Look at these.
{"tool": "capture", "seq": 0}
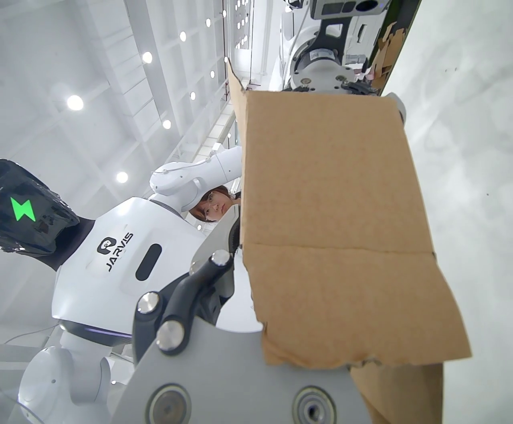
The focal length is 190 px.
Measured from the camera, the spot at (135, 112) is 435 cm away.
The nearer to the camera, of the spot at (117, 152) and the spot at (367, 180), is the spot at (367, 180).
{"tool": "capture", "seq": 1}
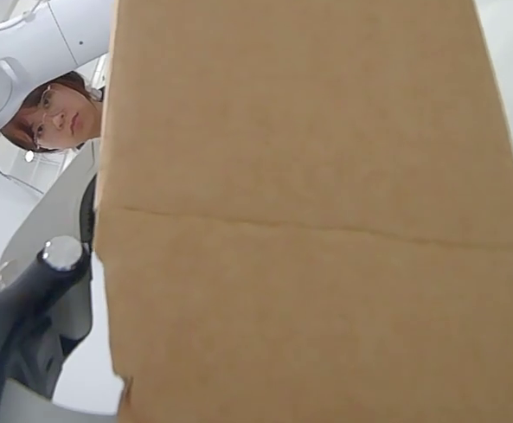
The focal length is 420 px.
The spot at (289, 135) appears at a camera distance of 7 cm.
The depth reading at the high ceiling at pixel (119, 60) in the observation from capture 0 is 374 cm.
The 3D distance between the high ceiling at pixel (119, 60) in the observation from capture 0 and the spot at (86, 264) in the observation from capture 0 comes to 516 cm.
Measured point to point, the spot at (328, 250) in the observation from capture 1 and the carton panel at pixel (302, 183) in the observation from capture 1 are 1 cm apart.
